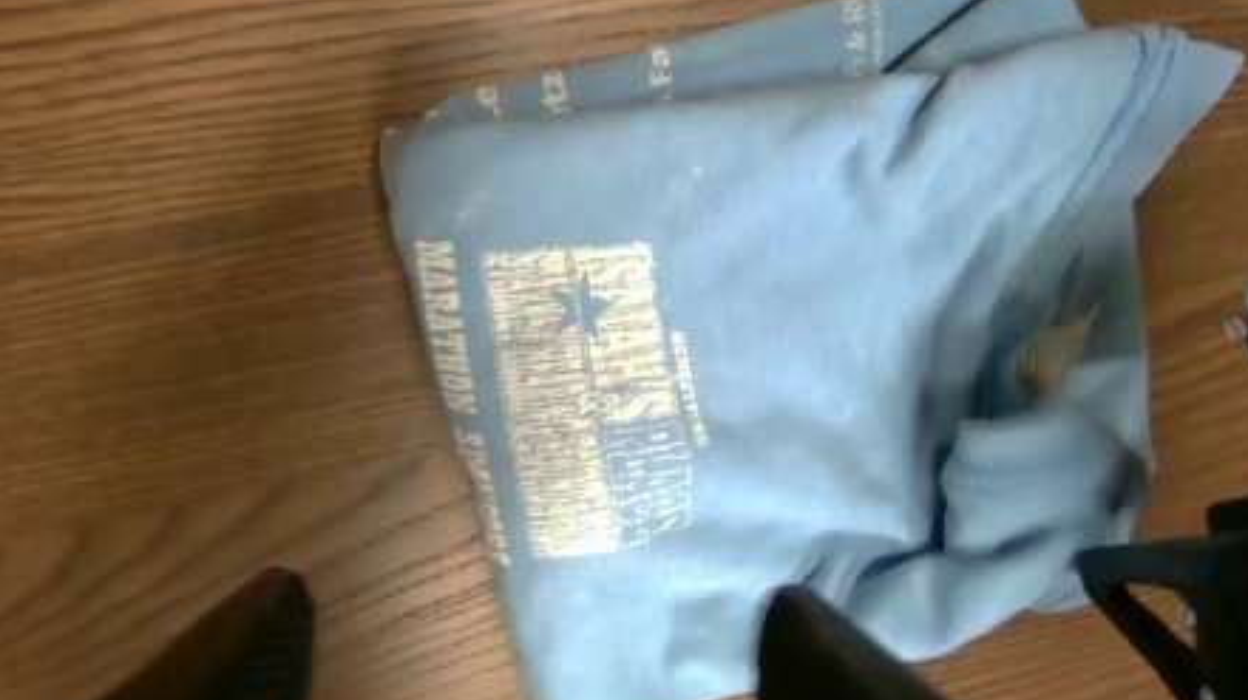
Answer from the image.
(1) Does the cloth located at x=755, y=230 measure wider than 40 cm across? Answer yes or no.
Solution: No
